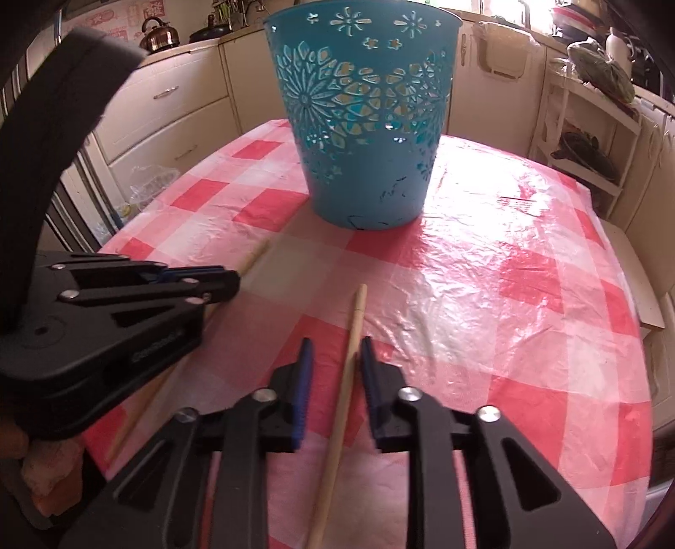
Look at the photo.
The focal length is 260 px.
**Does point x=349, y=98 sit beyond the 5 cm mark from the camera? Reply YES or NO.**
YES.

**Does point x=315, y=242 sit beyond the 30 cm mark from the camera? Reply YES or NO.**
NO.

**Does point x=340, y=333 sit beyond the 20 cm mark from the camera? Reply YES or NO.**
NO.

**Does point x=237, y=273 sit beyond the 30 cm mark from the camera? Reply YES or NO.**
NO.

**Does point x=197, y=221 sit beyond the 40 cm mark from the camera? Reply YES or NO.**
NO.

**Does point x=518, y=111 sit beyond the 27 cm mark from the camera? Reply YES or NO.**
YES.

**What is the direct line distance between point x=349, y=98 and point x=340, y=333?**
The vector from point x=349, y=98 to point x=340, y=333 has a length of 12.6 cm.

**Looking at this photo, what's the depth of point x=514, y=249?**
Point x=514, y=249 appears at a camera distance of 16.7 cm.

